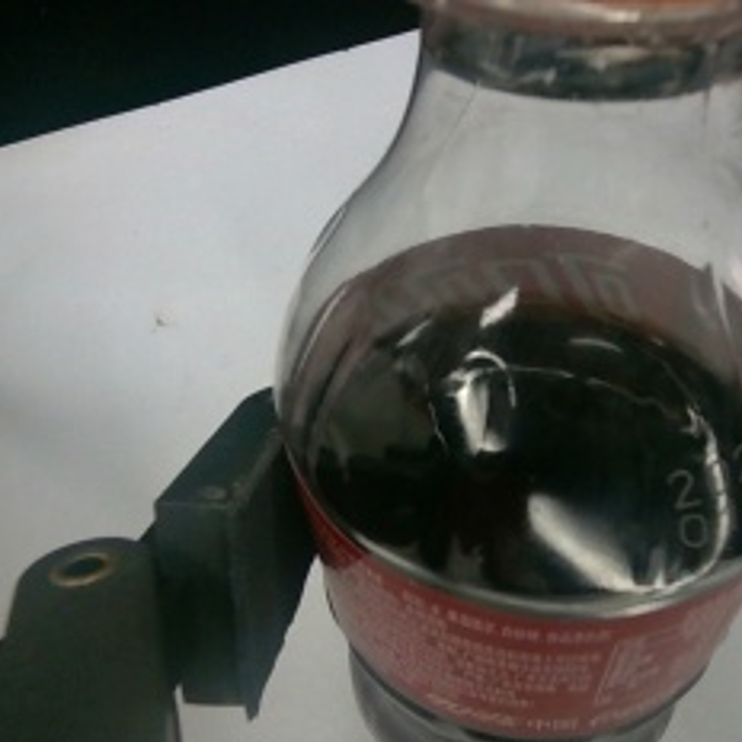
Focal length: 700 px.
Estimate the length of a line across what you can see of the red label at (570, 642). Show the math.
True span ≈ 4.6 cm
Edges: (332, 602), (704, 665)
Apparent span = √((704 − 332)² + (665 − 602)²) = 377 px
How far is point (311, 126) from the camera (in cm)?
39.6
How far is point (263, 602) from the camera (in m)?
0.078
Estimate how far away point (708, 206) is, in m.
0.062
